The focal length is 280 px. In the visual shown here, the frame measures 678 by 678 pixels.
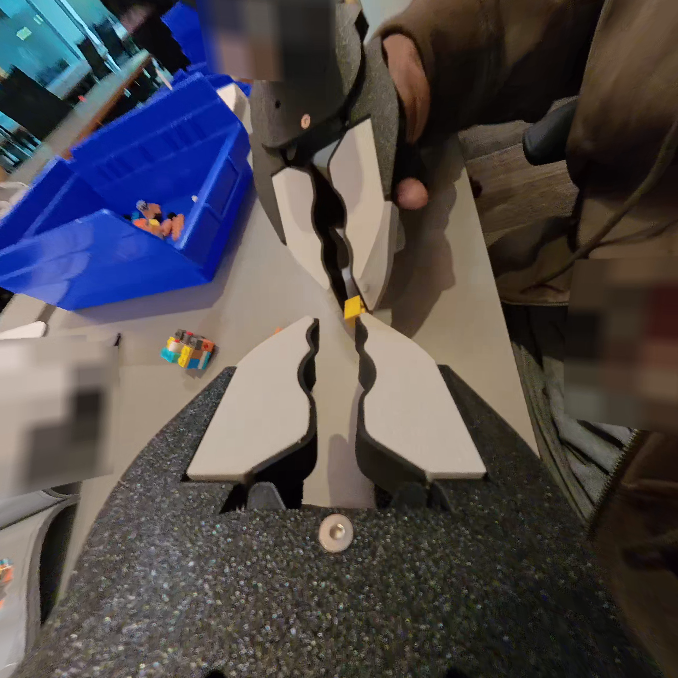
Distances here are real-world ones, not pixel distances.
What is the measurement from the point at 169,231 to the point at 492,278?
1.319 ft

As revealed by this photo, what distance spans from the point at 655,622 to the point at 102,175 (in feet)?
2.267

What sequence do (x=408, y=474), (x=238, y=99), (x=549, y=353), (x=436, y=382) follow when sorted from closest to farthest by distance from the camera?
1. (x=408, y=474)
2. (x=436, y=382)
3. (x=549, y=353)
4. (x=238, y=99)

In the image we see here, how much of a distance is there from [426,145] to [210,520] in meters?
0.308

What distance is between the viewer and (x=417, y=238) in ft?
0.716

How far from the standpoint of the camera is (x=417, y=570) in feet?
0.148

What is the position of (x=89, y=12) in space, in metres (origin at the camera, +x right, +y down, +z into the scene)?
(-3.999, -5.233, 4.560)

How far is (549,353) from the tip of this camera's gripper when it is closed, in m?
0.250

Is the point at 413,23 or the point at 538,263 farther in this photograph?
the point at 538,263

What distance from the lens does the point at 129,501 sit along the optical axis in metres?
0.058

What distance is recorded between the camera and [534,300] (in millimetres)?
280

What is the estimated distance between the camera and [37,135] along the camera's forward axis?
6.824ft

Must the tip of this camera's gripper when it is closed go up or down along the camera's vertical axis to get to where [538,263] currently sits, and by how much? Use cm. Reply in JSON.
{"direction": "up", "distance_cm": 7.3}

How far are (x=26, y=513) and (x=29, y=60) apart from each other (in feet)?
24.679

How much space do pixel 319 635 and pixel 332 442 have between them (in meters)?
0.135

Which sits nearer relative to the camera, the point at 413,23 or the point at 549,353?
the point at 413,23

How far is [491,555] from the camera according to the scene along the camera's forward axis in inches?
1.84

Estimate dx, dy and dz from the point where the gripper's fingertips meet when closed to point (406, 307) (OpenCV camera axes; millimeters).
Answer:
(47, -12, 51)

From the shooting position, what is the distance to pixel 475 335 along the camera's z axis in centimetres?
16.8

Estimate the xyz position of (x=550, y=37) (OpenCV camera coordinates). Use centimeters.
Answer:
(14.6, -20.7, 19.6)

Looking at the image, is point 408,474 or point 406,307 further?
point 406,307

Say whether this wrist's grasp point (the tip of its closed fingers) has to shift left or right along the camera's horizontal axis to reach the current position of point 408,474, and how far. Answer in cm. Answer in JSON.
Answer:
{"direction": "right", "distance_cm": 1.7}

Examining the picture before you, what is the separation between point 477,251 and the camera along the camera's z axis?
0.633 feet

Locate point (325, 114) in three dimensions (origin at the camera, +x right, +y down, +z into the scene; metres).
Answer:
(-0.007, -0.114, 0.144)

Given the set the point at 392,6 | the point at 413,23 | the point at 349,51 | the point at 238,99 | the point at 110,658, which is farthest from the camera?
the point at 392,6

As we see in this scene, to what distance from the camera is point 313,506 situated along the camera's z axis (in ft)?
0.524

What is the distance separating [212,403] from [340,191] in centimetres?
12.4
